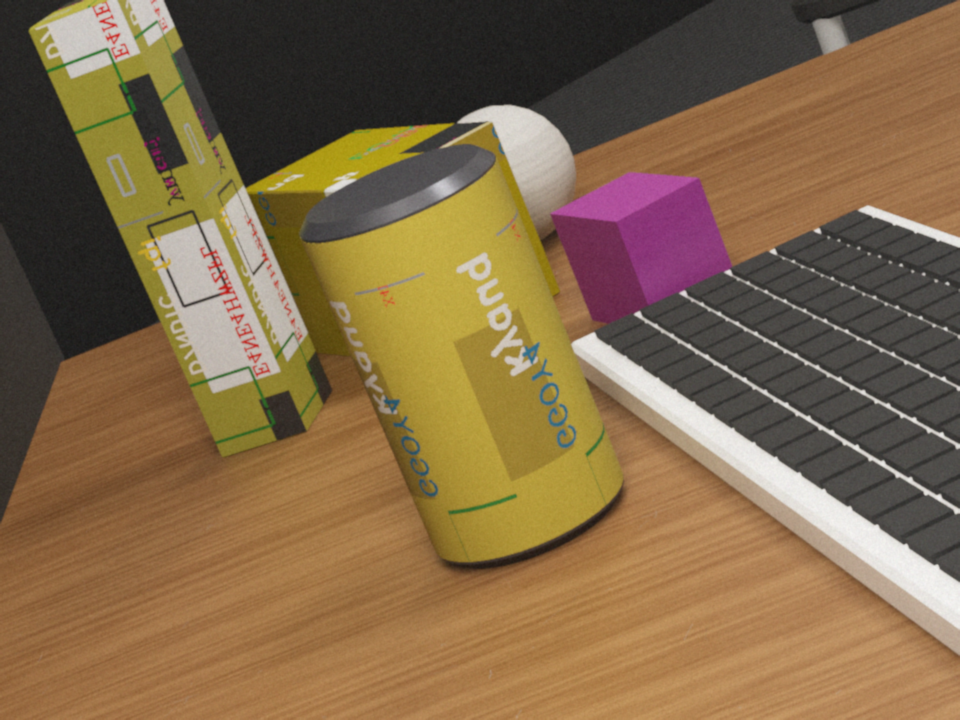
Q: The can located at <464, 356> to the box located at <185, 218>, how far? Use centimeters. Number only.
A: 25
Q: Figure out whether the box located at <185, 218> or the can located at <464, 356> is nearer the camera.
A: can
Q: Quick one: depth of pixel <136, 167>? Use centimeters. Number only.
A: 94
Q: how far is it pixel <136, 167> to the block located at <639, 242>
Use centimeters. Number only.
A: 20
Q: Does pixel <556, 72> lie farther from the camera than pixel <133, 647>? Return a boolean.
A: True
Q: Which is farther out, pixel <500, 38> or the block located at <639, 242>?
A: pixel <500, 38>
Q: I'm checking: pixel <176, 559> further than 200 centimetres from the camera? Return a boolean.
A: False
